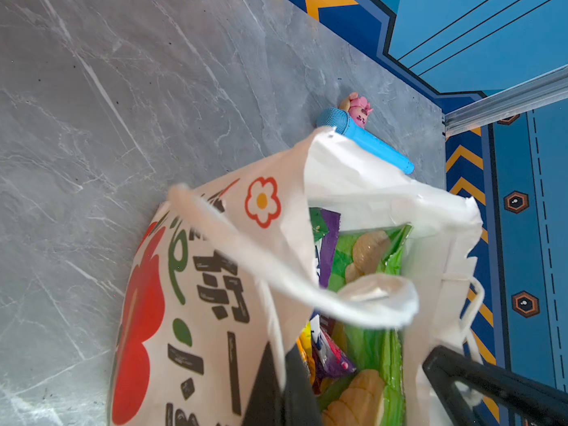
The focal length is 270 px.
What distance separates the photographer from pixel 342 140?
137 millimetres

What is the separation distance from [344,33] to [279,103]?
235 mm

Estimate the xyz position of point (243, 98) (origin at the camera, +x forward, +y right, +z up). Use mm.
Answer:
(378, -57, 152)

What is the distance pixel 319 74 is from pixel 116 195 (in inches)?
14.15

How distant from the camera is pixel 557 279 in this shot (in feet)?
1.711

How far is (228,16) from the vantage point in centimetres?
37.8

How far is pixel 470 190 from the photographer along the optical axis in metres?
0.673

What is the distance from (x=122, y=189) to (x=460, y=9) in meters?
0.577

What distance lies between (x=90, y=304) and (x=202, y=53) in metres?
0.302

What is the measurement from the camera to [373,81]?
1.765ft

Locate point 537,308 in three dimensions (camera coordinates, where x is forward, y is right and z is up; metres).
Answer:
(0.539, 0.489, -0.171)

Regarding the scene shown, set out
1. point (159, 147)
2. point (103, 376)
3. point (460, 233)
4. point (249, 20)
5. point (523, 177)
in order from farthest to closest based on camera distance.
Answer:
point (523, 177) → point (249, 20) → point (159, 147) → point (103, 376) → point (460, 233)

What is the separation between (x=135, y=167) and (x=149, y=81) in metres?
0.099

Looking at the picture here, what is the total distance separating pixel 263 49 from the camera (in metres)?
0.405

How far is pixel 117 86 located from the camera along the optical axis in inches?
11.63

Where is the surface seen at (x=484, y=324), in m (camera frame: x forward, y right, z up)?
(0.604, 0.434, -0.225)

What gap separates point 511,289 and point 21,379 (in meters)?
0.773

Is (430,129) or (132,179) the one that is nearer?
(132,179)

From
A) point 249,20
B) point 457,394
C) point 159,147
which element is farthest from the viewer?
point 249,20

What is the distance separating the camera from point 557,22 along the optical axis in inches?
17.75

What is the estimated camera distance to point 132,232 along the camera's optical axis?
11.45 inches

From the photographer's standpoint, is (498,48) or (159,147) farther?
(498,48)

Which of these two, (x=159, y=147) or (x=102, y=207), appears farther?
(x=159, y=147)
